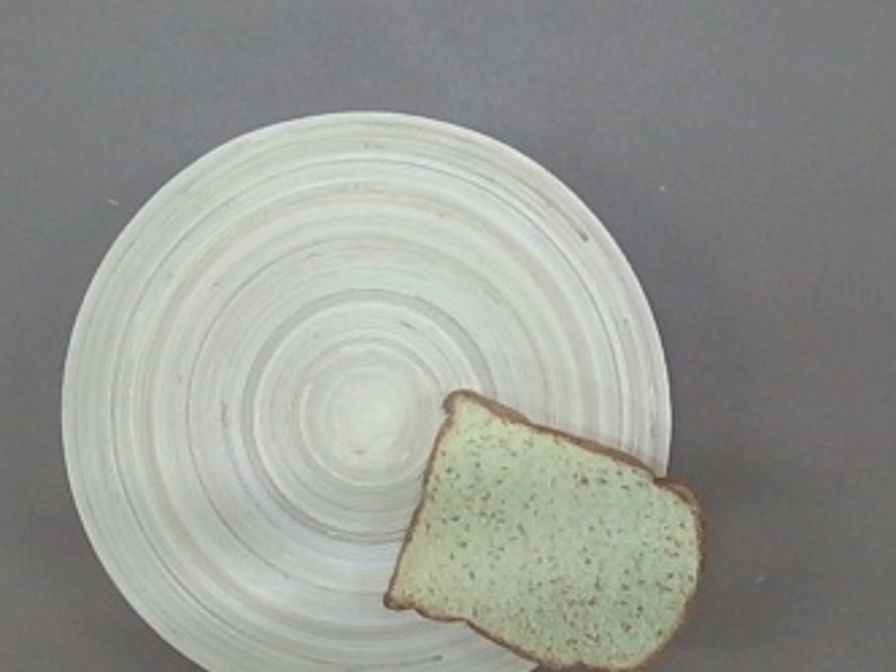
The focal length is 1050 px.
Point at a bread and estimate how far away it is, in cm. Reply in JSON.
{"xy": [549, 541], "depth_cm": 50.8}
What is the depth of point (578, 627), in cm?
50.4
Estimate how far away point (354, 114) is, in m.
0.499
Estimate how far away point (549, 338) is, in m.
0.523
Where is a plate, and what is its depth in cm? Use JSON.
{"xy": [268, 400], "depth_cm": 54.1}
